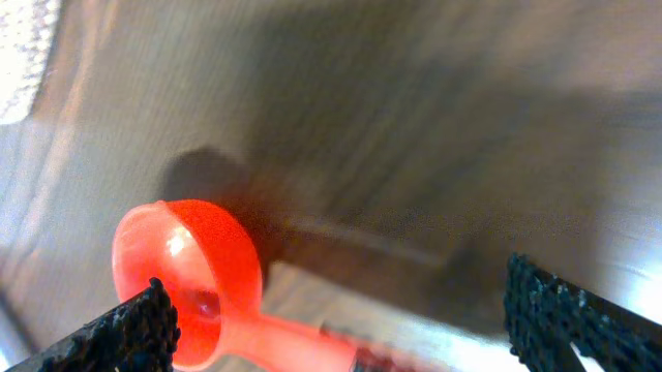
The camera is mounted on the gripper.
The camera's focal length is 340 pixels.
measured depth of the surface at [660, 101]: 80mm.
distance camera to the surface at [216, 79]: 138mm.
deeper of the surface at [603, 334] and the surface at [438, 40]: The surface at [438, 40].
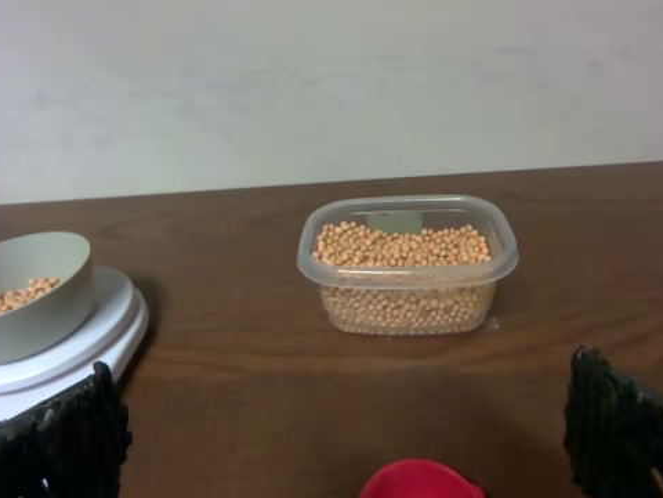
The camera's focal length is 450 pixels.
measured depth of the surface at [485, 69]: 538mm.
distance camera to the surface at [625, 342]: 322mm.
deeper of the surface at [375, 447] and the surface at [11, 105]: The surface at [11, 105].
